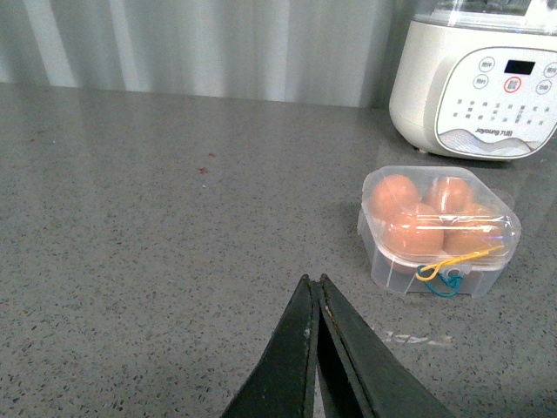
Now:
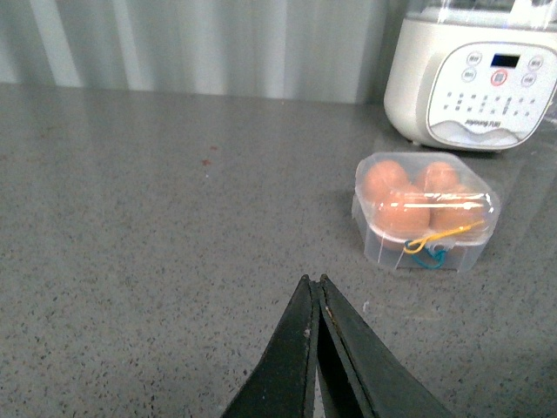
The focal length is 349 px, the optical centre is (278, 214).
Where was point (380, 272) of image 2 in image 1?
[389, 297]
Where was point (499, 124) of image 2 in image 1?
[511, 133]
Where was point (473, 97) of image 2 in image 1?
[485, 104]
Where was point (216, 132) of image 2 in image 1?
[214, 137]
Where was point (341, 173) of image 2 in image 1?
[345, 184]
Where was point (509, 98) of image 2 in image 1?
[522, 106]
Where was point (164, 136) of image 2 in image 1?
[160, 141]
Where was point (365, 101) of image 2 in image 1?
[369, 105]
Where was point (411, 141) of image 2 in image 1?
[417, 149]
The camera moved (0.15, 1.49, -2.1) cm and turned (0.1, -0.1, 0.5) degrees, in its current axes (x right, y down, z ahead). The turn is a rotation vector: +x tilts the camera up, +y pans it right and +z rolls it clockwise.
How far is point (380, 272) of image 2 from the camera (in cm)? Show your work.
In image 1: (389, 297)
Lens distortion: small
With the camera's turn undone = (389, 297) rotated by (-0.1, 0.1, -0.5) degrees = (390, 297)
Disparity in y = 297 − 272 = 25 px
Pixels from centre = 297 − 214 = 83 px
Depth = (focal length × move down − pixels from centre × move ahead) / disparity = (349 × 1.49 − 83 × (-2.1)) / 25 = (520.01 − (-174.3)) / 25 = 694.31 / 25 = 27.8 cm
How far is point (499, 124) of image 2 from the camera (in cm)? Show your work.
In image 1: (511, 133)
Lens distortion: small
With the camera's turn undone = (511, 133) rotated by (-0.1, 0.1, -0.5) degrees = (511, 132)
Disparity in x = 511 − 499 = 12 px
Pixels from centre = 511 − 278 = 233 px
Depth = (focal length × move right − pixels from centre × move ahead) / disparity = (349 × 0.15 − 233 × (-2.1)) / 12 = (52.35 − (-489.3)) / 12 = 541.65 / 12 = 45.1 cm
